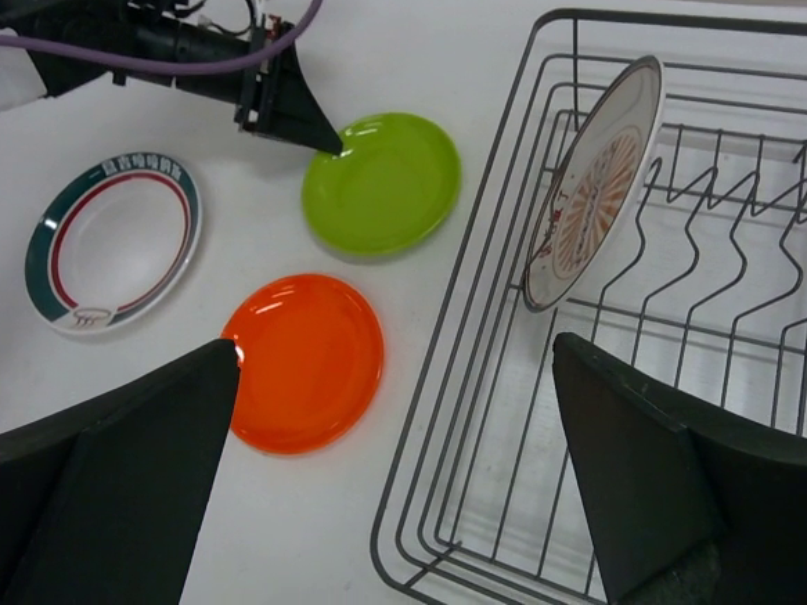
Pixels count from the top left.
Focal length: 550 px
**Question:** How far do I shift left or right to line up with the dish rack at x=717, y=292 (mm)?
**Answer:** My estimate is 235 millimetres to the right.

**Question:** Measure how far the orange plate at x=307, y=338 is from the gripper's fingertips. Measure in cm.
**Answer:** The orange plate at x=307, y=338 is 33.0 centimetres away.

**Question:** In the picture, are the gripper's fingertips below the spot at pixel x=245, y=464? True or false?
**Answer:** False.

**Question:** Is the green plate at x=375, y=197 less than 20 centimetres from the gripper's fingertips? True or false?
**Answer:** false

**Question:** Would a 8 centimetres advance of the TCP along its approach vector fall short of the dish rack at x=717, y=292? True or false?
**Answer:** true

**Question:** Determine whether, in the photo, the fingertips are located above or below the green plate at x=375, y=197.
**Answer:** The fingertips appear below the green plate at x=375, y=197 in the photo.

